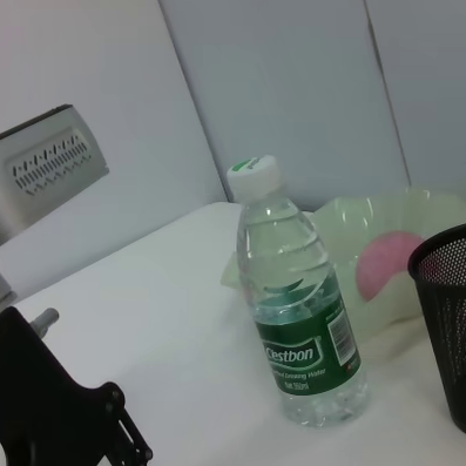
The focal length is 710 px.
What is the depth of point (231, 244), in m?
0.85
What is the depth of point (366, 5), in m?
0.66
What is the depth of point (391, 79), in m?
0.68
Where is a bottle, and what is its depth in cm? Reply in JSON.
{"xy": [299, 315], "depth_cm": 43.6}
